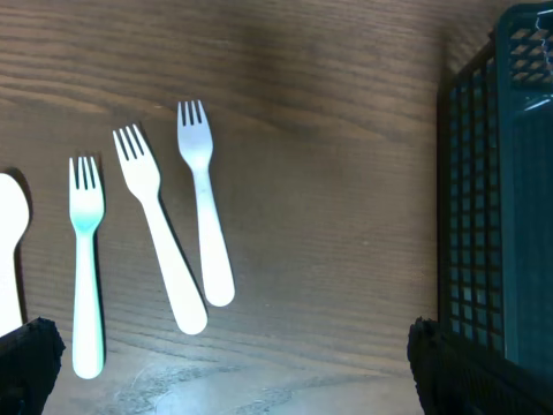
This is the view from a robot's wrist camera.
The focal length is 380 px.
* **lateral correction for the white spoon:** 17 centimeters to the left.
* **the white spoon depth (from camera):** 28 centimeters.
